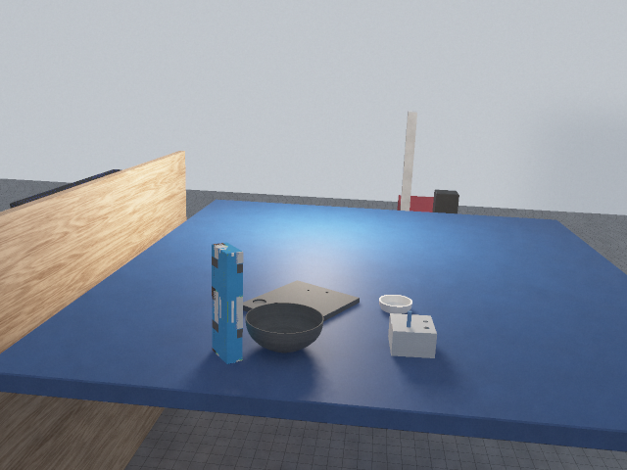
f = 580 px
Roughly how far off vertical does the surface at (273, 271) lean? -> 90 deg.
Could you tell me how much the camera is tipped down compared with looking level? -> 15 deg.
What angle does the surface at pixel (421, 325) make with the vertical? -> 88 deg.
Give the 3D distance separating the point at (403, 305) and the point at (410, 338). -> 20.3 centimetres.
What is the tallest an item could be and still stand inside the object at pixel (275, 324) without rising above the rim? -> 4.6 centimetres.
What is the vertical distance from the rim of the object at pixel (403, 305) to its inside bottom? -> 1.3 centimetres.
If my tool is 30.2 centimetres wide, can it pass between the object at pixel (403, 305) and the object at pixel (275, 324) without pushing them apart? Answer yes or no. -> No.
